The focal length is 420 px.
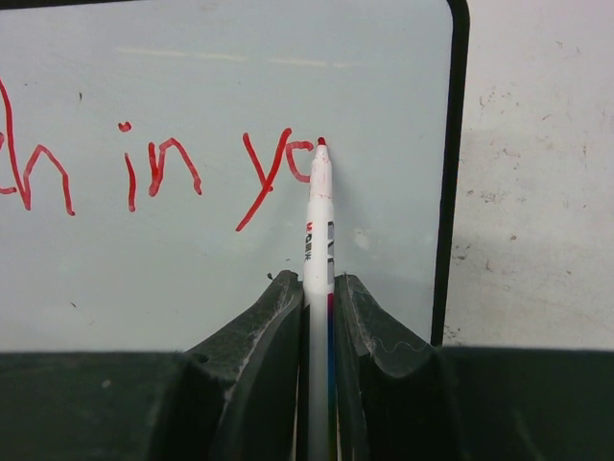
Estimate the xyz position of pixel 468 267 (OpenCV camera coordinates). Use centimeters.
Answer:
(11.4, 2.6, 28.8)

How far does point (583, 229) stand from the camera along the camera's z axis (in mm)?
288

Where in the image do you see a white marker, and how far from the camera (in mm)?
[319,221], 140 mm

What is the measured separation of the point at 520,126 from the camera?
32.7 cm

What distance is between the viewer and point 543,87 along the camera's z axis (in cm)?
33.9

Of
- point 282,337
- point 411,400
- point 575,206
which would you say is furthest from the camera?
point 575,206

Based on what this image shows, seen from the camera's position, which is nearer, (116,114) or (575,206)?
(116,114)

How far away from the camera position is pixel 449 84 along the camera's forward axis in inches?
6.08

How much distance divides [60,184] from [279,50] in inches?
4.96

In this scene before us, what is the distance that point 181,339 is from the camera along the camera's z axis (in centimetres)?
23.7

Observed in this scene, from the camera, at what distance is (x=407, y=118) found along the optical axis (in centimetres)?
16.3

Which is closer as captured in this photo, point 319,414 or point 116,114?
point 319,414

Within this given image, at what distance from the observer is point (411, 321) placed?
208 mm

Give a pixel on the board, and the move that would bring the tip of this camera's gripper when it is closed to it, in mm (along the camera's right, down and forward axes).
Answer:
(209, 259), offset (-52, -4, 60)

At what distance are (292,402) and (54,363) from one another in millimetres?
78

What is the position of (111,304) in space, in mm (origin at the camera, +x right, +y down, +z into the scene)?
(-106, 41, 231)

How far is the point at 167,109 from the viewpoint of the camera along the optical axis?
180 mm

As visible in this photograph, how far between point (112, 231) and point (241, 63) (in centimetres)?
10.7

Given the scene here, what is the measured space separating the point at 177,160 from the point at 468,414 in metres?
0.181
